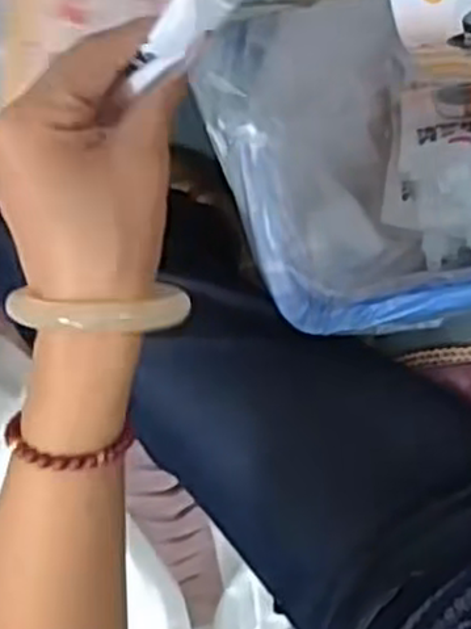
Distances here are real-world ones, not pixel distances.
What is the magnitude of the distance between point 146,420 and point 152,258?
0.992 feet

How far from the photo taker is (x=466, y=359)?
2.046 ft

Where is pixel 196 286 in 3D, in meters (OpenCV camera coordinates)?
(-0.024, -0.019, 0.612)

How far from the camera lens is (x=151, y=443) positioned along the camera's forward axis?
65.8 cm

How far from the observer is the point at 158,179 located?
1.200ft

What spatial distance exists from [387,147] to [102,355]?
403 millimetres

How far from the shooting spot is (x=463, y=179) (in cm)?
64.2

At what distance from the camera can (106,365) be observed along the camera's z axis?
366mm

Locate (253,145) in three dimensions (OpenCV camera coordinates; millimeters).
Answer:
(13, -104, 556)

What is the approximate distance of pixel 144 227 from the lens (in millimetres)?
362

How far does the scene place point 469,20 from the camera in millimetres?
353

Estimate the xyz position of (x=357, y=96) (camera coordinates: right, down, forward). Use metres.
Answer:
(0.085, -0.151, 0.615)

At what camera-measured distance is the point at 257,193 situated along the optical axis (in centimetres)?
56.3

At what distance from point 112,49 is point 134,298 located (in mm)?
97

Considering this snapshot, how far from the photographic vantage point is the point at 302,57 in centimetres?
58.1
